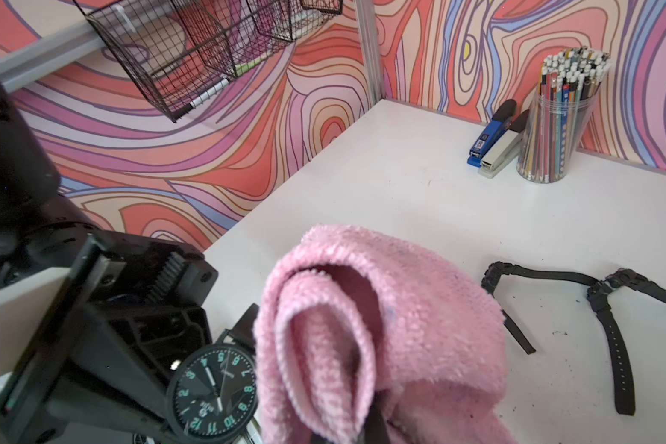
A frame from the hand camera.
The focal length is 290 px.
If a divider is placed between the dark dial at (215, 390) and the pencil cup at (556, 123), on which side of it in the image does the pencil cup at (556, 123) end up, left or right?
(A) left
(B) right
=> B
Imagine showing someone this image flipped left-to-right; which object would they see farther right, the dark dial at (215, 390) or the pencil cup at (556, 123)?
(A) the dark dial
(B) the pencil cup
=> A
